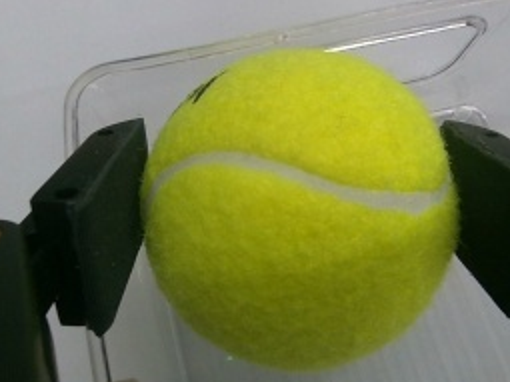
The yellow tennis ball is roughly 0.065 meters across.
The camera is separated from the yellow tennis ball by 0.076 meters.
